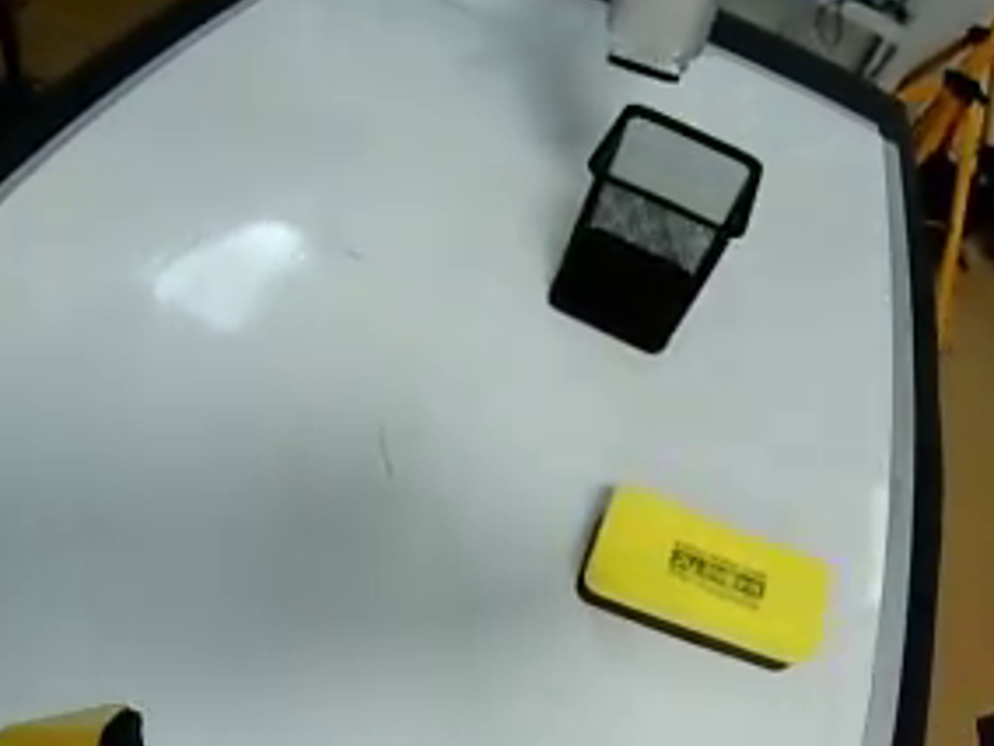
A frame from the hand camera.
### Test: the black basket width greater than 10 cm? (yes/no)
No

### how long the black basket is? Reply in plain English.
Measured along its longest side, the black basket is about 11.8 cm.

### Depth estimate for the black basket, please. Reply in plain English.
The range from the camera to the black basket is 32.8 cm.

